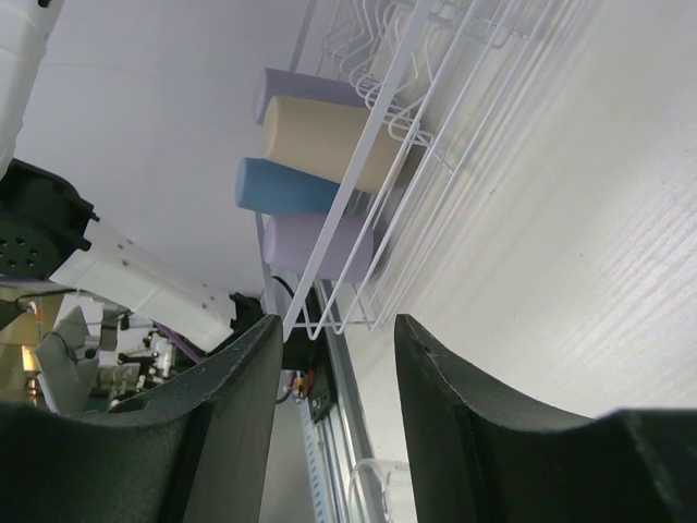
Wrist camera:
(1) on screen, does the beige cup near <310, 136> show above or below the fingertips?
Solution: The beige cup near <310, 136> appears above the fingertips in the camera image.
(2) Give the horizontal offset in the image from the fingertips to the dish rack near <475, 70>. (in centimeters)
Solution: I need to move sideways to line up with the dish rack near <475, 70>, and the move is 11.6 cm to the right.
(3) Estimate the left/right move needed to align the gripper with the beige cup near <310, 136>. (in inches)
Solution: The arm's lateral step to align the jaws with the beige cup near <310, 136> is 1.2 in to the left.
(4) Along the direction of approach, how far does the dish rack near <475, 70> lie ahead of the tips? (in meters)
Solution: The axial distance from the jaws to the dish rack near <475, 70> is 0.290 m.
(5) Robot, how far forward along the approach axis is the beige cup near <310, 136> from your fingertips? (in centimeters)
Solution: The forward distance from the fingertips along the gripper's axis to the beige cup near <310, 136> is 26.3 cm.
